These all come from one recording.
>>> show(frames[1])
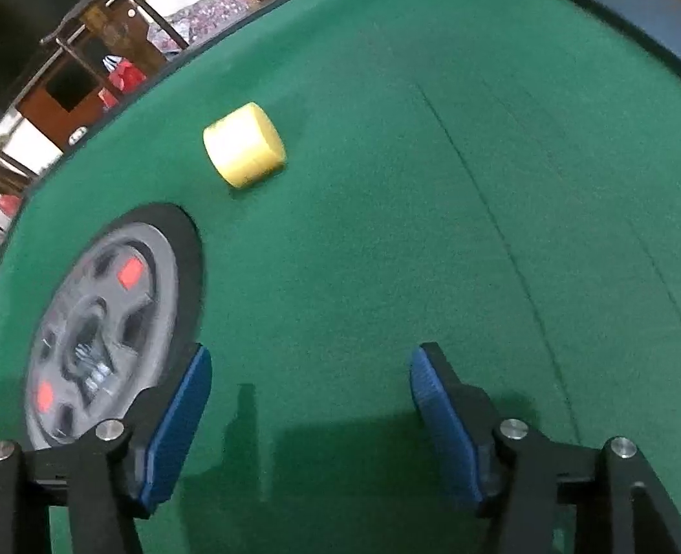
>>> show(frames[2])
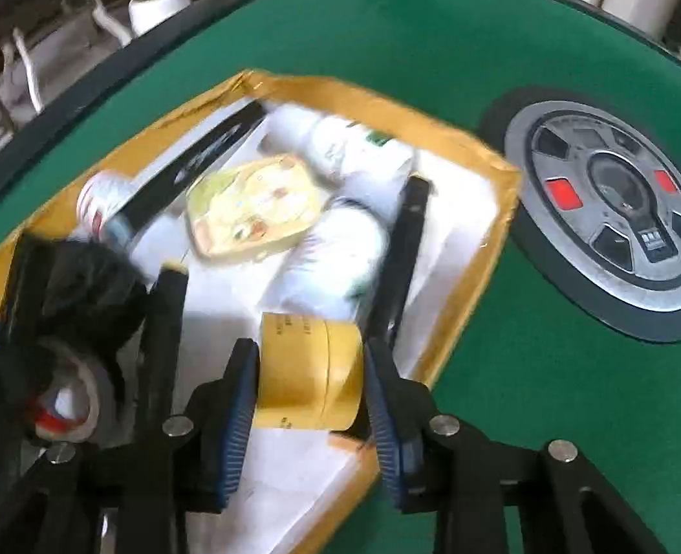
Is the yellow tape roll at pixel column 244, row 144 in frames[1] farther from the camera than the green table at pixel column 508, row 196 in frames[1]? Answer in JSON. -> {"answer": true}
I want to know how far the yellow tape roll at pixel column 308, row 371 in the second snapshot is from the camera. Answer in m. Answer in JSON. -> {"answer_m": 0.113}
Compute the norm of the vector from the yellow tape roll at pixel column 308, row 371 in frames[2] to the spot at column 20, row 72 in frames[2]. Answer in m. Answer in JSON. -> {"answer_m": 2.413}
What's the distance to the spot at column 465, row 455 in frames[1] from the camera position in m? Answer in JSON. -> {"answer_m": 0.075}
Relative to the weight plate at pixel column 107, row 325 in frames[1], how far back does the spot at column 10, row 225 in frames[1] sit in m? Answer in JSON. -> {"answer_m": 0.304}
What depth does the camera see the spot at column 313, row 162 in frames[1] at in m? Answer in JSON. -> {"answer_m": 0.213}
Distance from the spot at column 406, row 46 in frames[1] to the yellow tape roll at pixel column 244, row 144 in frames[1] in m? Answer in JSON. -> {"answer_m": 0.132}
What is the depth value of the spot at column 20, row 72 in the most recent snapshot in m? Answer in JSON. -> {"answer_m": 1.408}
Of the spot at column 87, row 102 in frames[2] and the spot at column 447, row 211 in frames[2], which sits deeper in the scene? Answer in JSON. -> {"answer": "spot at column 87, row 102 in frames[2]"}
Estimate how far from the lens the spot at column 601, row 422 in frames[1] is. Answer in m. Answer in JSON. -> {"answer_m": 0.095}
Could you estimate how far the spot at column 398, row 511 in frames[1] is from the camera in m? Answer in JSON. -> {"answer_m": 0.111}
